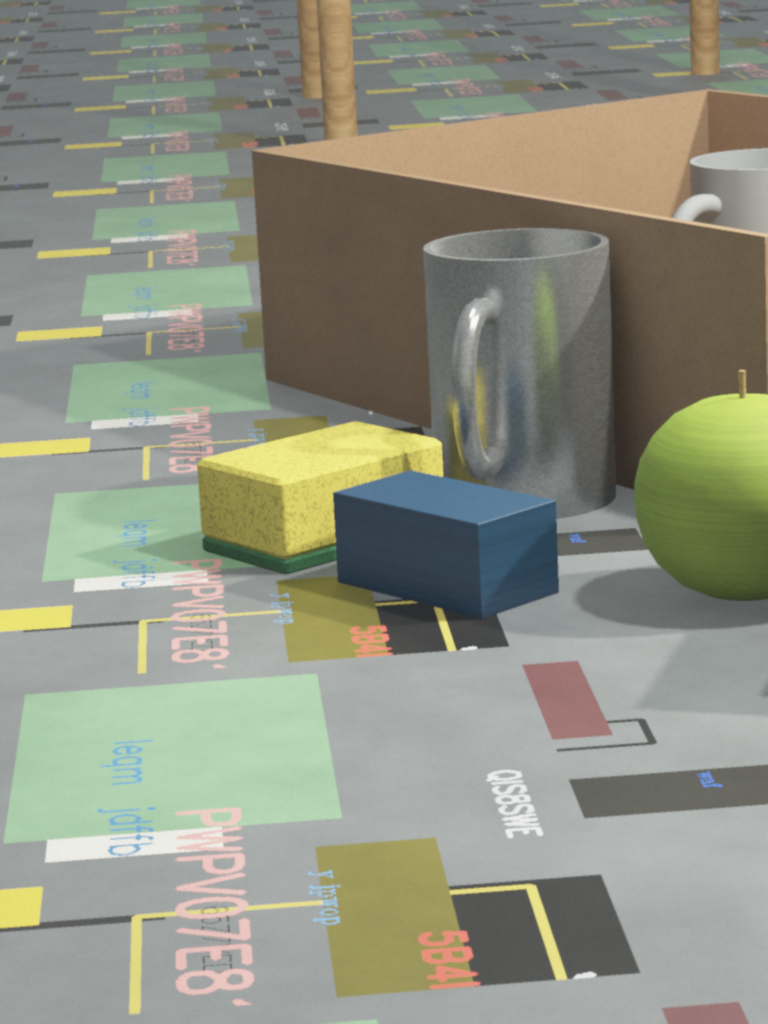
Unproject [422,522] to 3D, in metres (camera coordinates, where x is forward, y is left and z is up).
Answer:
(1.043, -0.014, -0.004)

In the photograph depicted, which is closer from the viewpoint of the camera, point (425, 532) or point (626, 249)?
point (425, 532)

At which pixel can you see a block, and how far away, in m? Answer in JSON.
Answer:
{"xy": [447, 543], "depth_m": 1.036}

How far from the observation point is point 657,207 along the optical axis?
1568 mm

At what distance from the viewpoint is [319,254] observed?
1386 mm

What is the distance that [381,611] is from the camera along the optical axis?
1.047m

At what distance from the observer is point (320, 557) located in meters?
1.110

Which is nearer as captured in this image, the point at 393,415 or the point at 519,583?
the point at 519,583

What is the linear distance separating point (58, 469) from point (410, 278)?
0.189 metres

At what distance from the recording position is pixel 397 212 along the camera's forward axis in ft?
4.326

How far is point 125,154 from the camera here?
7.720 feet

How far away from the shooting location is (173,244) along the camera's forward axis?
74.39 inches

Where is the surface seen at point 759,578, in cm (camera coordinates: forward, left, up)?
(100.8, -13.6, -2.4)

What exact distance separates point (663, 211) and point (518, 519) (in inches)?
22.53

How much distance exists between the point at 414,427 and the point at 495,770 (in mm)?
474

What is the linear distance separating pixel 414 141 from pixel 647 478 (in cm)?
49.3

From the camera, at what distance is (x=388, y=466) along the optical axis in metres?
1.125

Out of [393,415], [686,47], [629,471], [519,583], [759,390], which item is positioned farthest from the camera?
[686,47]

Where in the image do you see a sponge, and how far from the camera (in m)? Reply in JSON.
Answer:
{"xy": [296, 489], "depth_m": 1.096}
